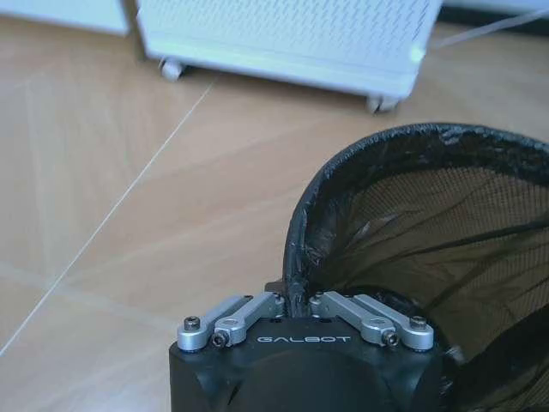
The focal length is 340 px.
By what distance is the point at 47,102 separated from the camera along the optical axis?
2.283 ft

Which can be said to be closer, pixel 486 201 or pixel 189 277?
pixel 486 201

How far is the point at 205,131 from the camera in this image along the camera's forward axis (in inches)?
25.60

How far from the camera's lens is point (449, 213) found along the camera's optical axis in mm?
245

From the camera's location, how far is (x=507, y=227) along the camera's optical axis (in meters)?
0.236

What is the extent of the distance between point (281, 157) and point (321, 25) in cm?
23.5

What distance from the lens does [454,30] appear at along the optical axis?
3.061ft

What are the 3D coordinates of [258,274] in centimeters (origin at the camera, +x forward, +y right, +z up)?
(46.8, -2.3, -8.7)

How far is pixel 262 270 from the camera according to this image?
0.471m

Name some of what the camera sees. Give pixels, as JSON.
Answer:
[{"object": "trash bin", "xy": [296, 250]}]

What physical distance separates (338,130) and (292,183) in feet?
0.547

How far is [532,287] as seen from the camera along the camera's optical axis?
0.233 meters

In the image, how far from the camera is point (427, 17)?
0.524 meters

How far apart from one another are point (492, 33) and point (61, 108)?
1.110m

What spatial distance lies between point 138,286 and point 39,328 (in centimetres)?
12.3

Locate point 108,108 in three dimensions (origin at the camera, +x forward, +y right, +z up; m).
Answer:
(0.688, -0.343, 0.211)

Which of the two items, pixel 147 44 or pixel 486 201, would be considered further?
pixel 147 44

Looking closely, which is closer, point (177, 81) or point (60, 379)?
point (60, 379)
